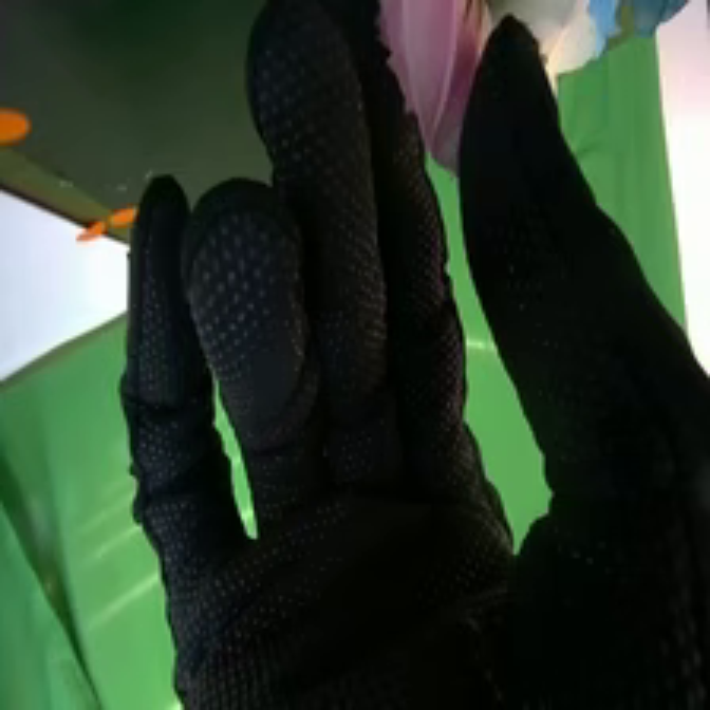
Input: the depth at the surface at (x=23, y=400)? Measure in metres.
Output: Close to 0.711 m.
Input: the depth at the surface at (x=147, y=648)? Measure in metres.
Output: Close to 0.798 m.
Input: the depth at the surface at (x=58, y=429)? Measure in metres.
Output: Close to 0.730 m.
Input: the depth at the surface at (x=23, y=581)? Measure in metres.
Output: Close to 0.741 m.
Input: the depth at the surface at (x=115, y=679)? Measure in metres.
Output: Close to 0.787 m.
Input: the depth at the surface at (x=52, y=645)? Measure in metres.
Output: Close to 0.761 m.
